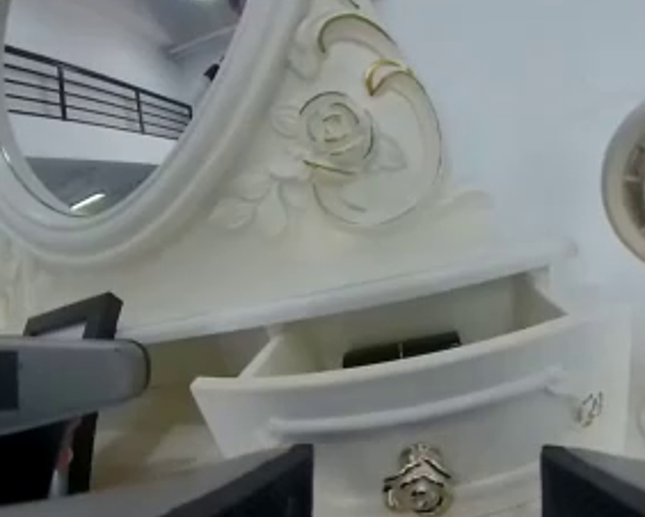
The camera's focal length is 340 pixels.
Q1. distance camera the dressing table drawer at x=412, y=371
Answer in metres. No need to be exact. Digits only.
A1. 0.10

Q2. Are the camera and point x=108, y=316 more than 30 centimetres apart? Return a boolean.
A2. False

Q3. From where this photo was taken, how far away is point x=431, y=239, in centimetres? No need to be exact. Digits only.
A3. 28

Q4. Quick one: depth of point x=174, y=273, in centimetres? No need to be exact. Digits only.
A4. 34

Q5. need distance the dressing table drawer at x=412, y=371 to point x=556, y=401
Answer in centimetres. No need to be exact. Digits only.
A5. 5

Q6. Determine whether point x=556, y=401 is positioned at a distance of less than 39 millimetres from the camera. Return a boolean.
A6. False

